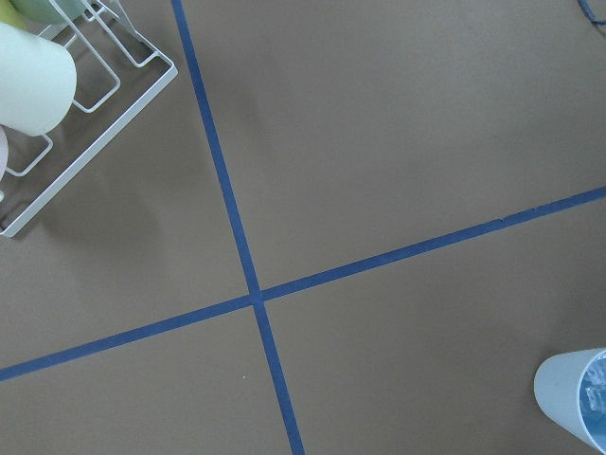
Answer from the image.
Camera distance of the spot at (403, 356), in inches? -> ~15.0 inches.
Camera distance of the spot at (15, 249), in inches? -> ~16.1 inches.
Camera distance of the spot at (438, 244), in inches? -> ~15.7 inches.
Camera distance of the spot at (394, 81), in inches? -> ~17.1 inches.
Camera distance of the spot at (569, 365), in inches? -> ~12.8 inches.
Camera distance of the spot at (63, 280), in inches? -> ~15.8 inches.
